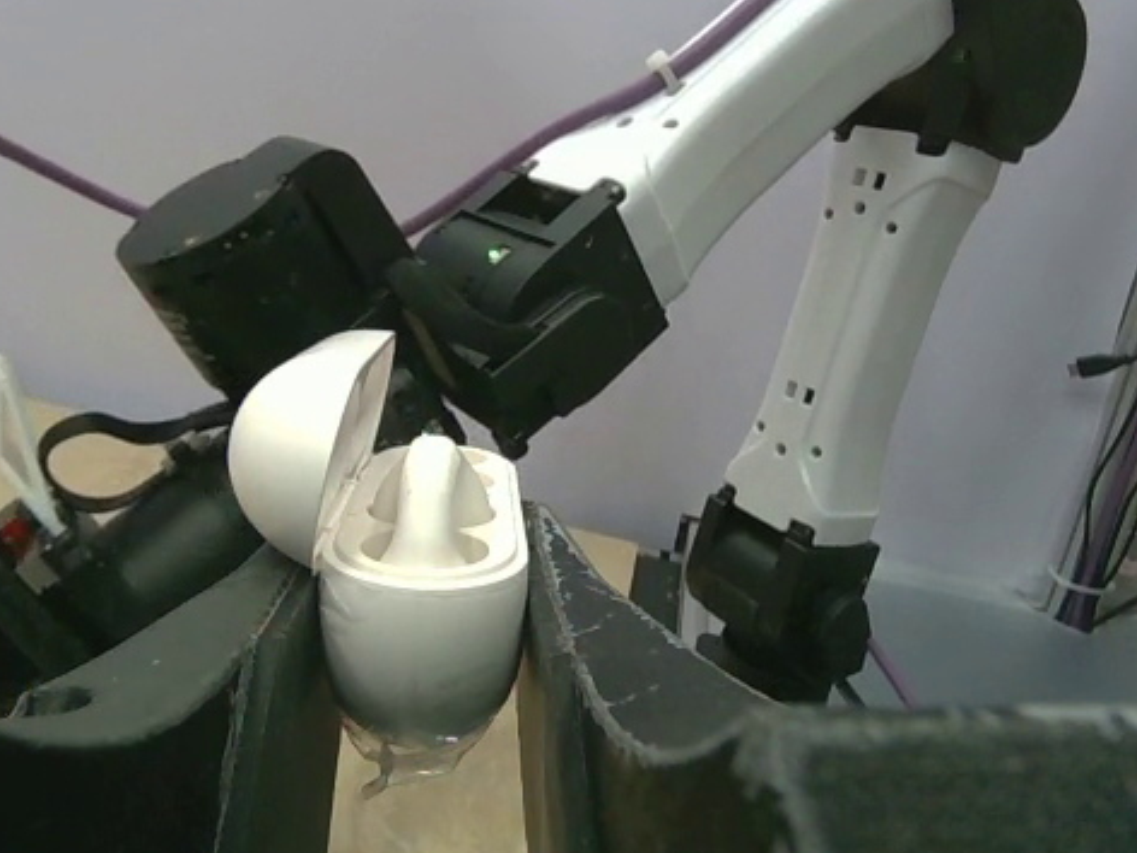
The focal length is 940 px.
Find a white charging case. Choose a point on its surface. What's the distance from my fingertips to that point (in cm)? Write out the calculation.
Where the fingertips would meet: pixel (433, 531), depth ~ 14.8 cm
White charging case: pixel (408, 531), depth ~ 10.8 cm
Ahead = object depth - fingertip depth = 10.8 - 14.8 = -4.0 cm
Right of the fingertips ~ -0.1 cm
Down from the fingertips ~ -0.7 cm
Total distance = sqrt(ahead**2 + right**2 + down**2) = sqrt((-4.0)**2 + (-0.1)**2 + (-0.7)**2) = 4.1 cm
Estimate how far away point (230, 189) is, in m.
0.264
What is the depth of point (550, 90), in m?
0.740
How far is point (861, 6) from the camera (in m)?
0.352
